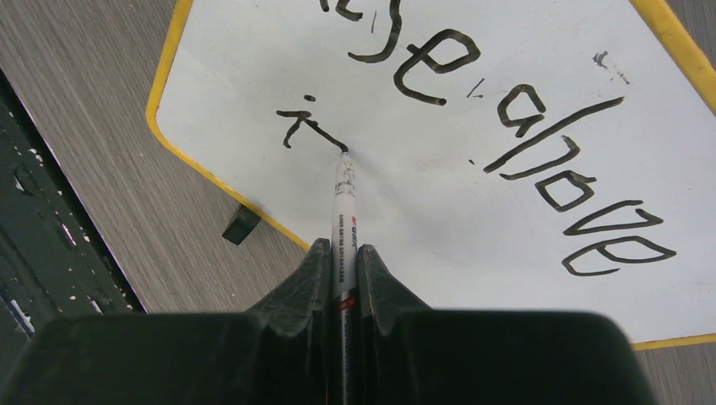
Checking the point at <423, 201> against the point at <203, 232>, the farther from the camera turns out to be the point at <203, 232>.
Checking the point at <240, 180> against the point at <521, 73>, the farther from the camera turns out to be the point at <240, 180>.
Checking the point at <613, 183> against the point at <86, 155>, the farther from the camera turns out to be the point at <86, 155>.
